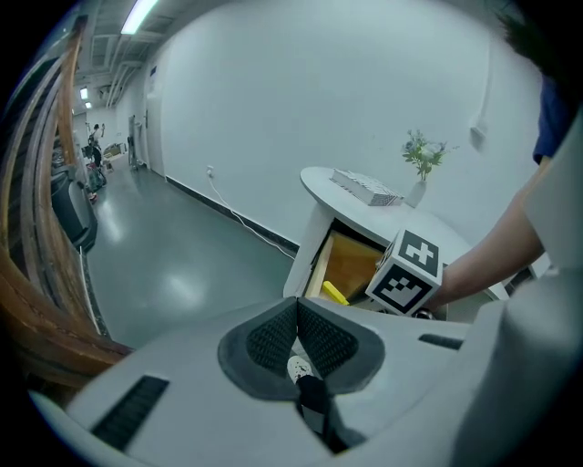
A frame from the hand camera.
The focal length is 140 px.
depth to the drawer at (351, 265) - 44.6 centimeters.
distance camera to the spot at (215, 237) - 107.8 centimeters.
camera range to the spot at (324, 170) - 51.7 centimeters.
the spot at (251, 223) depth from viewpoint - 118.8 centimeters.
